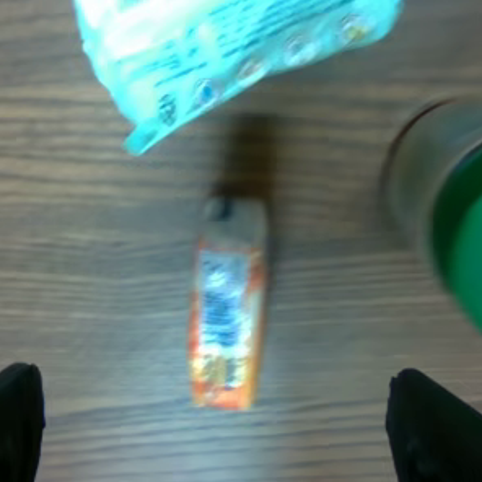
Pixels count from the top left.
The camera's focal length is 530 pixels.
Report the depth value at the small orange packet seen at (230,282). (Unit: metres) Looks like 0.187 metres.
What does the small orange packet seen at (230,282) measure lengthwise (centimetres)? It measures roughly 8.3 centimetres.
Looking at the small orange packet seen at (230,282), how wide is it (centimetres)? About 2.7 centimetres, judging by the image.
